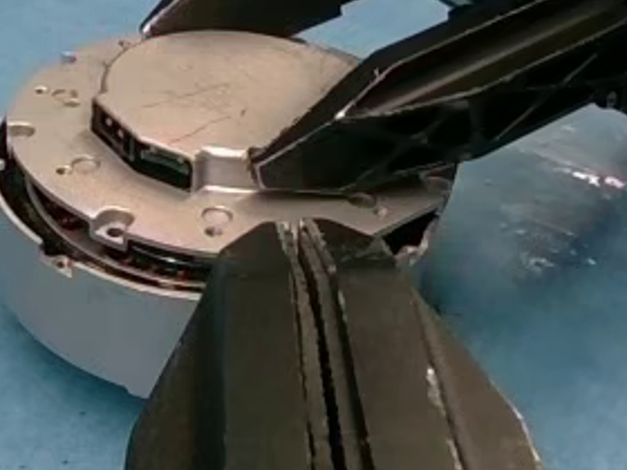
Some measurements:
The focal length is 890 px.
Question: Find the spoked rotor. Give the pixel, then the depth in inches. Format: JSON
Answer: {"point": null, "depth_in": null}

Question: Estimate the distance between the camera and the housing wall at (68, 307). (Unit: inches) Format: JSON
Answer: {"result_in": 5.7}

